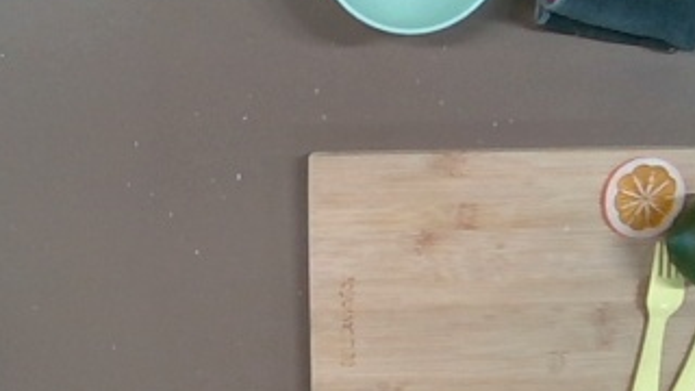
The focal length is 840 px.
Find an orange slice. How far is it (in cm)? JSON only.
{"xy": [646, 190], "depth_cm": 57.9}
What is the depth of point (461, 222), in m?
0.587
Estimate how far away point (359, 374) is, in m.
0.613
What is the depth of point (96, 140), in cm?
58.2
